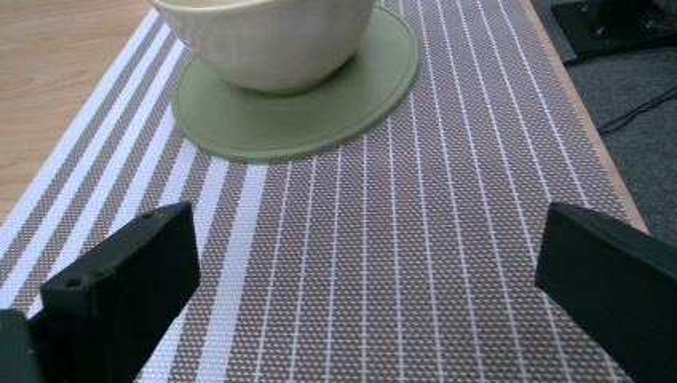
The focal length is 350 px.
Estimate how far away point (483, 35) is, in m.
0.212
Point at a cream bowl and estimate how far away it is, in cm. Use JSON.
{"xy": [273, 43], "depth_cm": 15.3}
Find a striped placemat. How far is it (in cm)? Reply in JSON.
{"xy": [369, 241], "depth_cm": 14.7}
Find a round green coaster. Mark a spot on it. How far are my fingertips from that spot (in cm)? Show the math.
Where the fingertips would meet: at (365, 211), depth ≈ 11.2 cm
Round green coaster: at (253, 126), depth ≈ 19.3 cm
Ahead = object depth − fingertip depth = 19.3 − 11.2 = 8.1 cm
Right of the fingertips ≈ -5.6 cm
Down from the fingertips ≈ -4.2 cm
Total distance = √(ahead² + right² + down²) = √(8.1² + (-5.6)² + (-4.2)²) = 10.7 cm
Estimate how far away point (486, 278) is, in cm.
12.9
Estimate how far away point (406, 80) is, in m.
0.194
